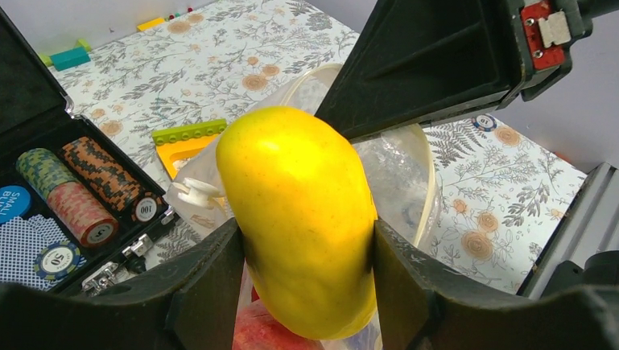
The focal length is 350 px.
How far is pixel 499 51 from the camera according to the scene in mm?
114

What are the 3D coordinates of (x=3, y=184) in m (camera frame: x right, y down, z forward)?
(-0.353, 0.011, 0.398)

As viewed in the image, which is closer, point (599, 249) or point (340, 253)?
point (340, 253)

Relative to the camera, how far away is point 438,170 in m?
0.489

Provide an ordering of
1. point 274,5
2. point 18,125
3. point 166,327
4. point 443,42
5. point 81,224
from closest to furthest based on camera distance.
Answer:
point 166,327 → point 443,42 → point 81,224 → point 18,125 → point 274,5

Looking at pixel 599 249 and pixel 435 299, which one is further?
pixel 599 249

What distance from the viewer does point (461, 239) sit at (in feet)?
1.400

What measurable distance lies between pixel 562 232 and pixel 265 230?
0.479 metres

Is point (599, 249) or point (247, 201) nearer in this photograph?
point (247, 201)

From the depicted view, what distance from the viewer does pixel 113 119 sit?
494 mm

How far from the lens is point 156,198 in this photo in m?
0.392

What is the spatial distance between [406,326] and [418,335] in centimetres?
1.1

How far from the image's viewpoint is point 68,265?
1.116 ft

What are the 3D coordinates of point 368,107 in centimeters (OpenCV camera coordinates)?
(2.5, -2.8, 14.5)

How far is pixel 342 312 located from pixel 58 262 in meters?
0.338

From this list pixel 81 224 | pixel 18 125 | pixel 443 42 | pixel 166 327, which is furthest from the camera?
pixel 18 125

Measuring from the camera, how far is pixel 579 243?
436 millimetres

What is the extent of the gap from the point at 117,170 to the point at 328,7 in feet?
1.758

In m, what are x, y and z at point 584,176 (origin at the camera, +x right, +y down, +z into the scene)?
(0.409, 0.002, 0.504)

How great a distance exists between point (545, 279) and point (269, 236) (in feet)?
1.384

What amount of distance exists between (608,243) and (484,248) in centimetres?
17.3

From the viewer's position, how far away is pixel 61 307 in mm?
42

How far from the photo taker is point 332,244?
11.8 cm
